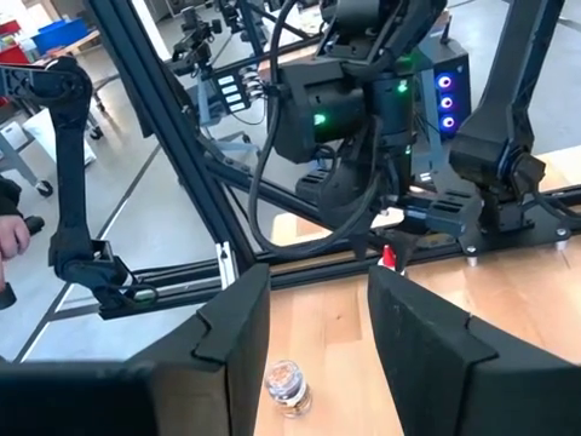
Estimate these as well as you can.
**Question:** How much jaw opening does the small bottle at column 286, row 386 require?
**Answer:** about 0.04 m

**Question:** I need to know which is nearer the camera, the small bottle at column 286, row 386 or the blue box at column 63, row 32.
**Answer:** the small bottle

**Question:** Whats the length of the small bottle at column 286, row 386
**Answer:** about 0.07 m

